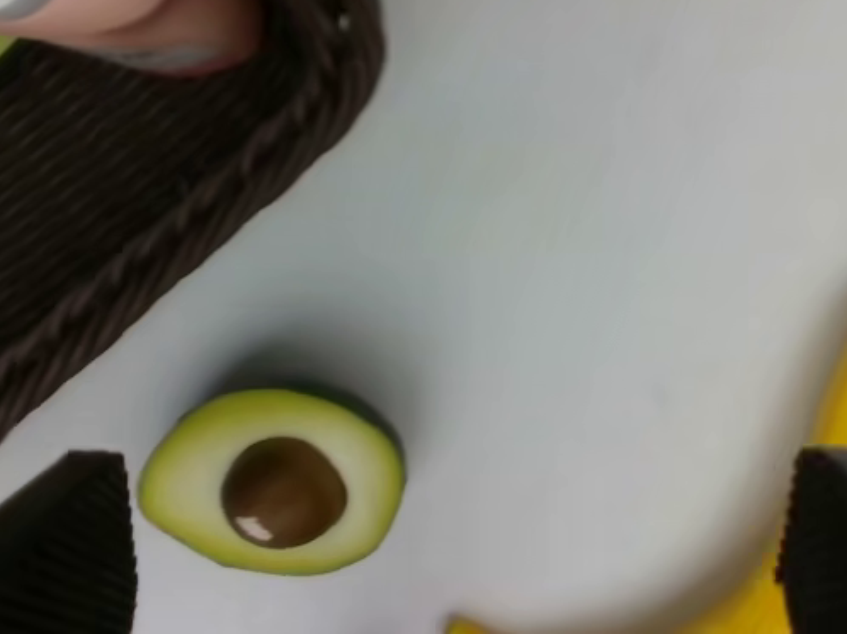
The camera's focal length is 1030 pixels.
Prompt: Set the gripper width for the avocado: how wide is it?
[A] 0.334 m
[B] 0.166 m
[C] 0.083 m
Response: C

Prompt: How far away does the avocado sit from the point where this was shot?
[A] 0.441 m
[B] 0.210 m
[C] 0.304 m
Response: C

